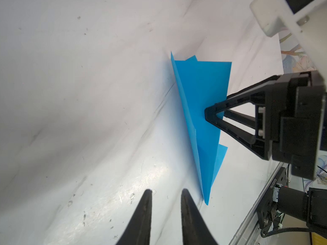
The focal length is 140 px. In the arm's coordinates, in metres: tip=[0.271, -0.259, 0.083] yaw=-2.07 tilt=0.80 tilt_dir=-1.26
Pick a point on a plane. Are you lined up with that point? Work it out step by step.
Plane: at (205, 93)
Spot straight below the gripper: (126, 173)
Gap right in the image ≈ 0.088 m
Gap up in the image ≈ 0.087 m
Image right, in the arm's axes = (cos(yaw), sin(yaw)) = (cos(-2.07), sin(-2.07)) = (-0.479, -0.878)
Image up, in the arm's axes = (-sin(yaw), cos(yaw)) = (0.878, -0.479)
Move = gap right × image right + gap up × image up = 0.088 × (-0.479, -0.878) + 0.087 × (0.878, -0.479) = (0.034, -0.119) m
Target = tip + move = (0.271, -0.259) + (0.034, -0.119) = (0.305, -0.378) m
Length of the move = √(0.034² + (-0.119)²) = 0.124 m
Lined up (within 0.02 m)? 0.124 ≥ 0.02, so no
